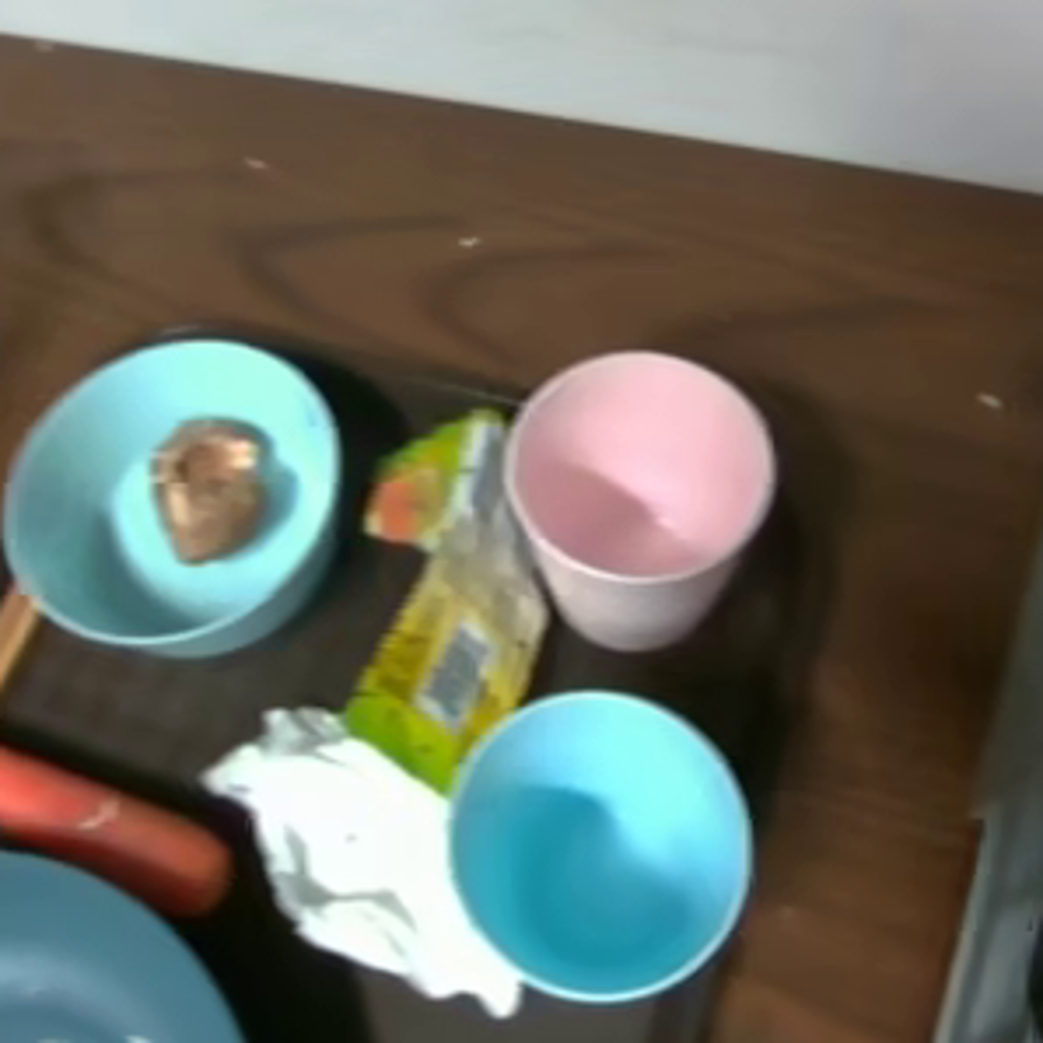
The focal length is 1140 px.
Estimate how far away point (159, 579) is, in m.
0.419
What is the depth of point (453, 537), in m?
0.360
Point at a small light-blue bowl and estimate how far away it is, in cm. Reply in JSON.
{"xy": [103, 575], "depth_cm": 41.3}
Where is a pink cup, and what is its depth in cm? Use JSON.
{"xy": [638, 460], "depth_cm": 36.8}
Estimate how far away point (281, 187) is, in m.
0.516
